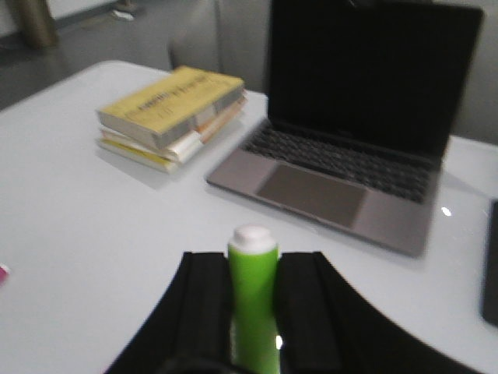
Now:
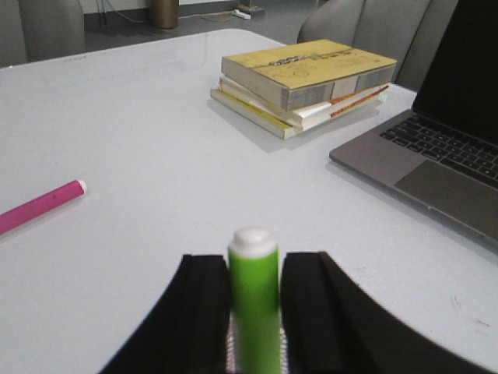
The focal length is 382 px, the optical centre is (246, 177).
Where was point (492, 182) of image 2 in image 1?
[328, 171]
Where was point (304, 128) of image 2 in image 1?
[182, 161]
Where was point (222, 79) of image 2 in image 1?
[103, 129]
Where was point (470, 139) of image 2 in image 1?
[312, 134]
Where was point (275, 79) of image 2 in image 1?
[145, 126]
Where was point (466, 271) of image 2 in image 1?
[308, 247]
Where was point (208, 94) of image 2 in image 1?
[96, 144]
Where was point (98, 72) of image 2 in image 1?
out of view
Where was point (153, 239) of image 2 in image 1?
[71, 297]
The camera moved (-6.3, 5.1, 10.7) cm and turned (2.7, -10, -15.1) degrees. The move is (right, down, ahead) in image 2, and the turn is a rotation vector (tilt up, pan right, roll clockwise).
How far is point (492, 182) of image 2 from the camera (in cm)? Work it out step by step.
Match in image 1: (328, 171)
Lens distortion: small
With the camera's turn undone = (328, 171) rotated by (-2.7, 10, 15.1) degrees = (397, 221)
Disparity in x = 397 − 492 = -95 px
Pixels from centre = 397 − 246 = 151 px
Depth = (focal length × move right − pixels from centre × move ahead) / disparity = (382 × (-6.3) − 151 × 10.7) / (-95) = (-2406.6 − 1615.7) / (-95) = -4022.3 / (-95) = 42.3 cm
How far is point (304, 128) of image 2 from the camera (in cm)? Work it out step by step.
Match in image 1: (182, 161)
Lens distortion: small
With the camera's turn undone = (182, 161) rotated by (-2.7, 10, 15.1) degrees = (252, 172)
Disparity in x = 252 − 304 = -52 px
Pixels from centre = 252 − 246 = 6 px
Depth = (focal length × move right − pixels from centre × move ahead) / disparity = (382 × (-6.3) − 6 × 10.7) / (-52) = (-2406.6 − 64.2) / (-52) = -2470.8 / (-52) = 47.5 cm
